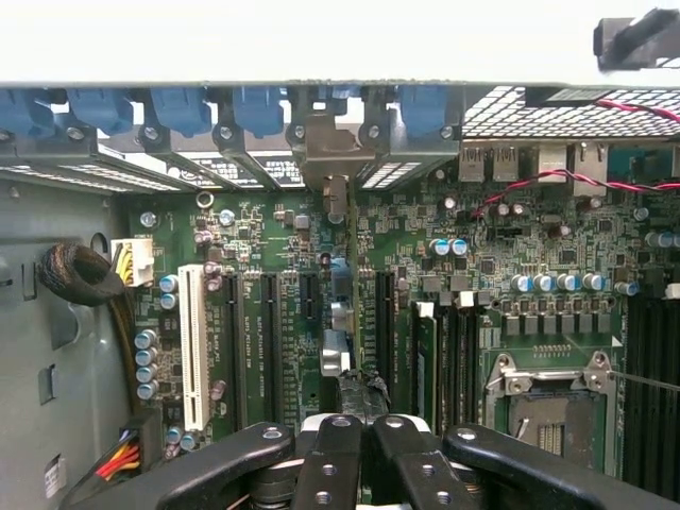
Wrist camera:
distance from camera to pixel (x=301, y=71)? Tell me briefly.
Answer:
In this image, the depth of pixel (x=301, y=71) is roughly 75 mm.
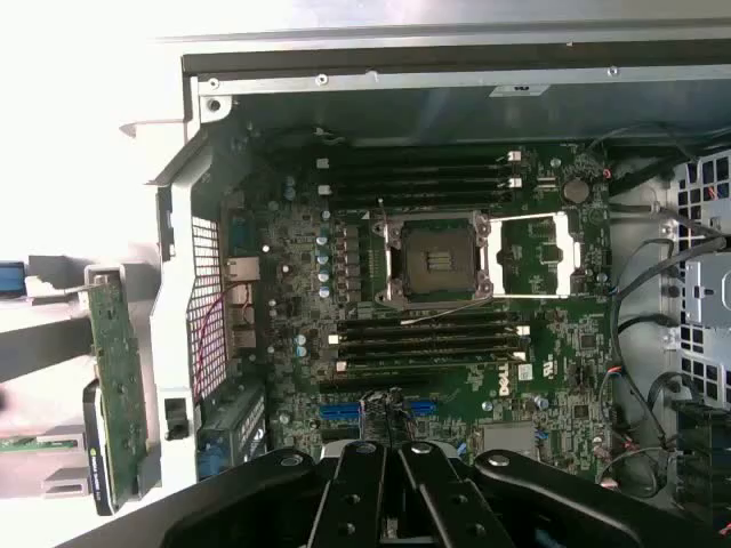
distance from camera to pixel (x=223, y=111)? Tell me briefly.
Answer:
In this image, the depth of pixel (x=223, y=111) is roughly 207 mm.
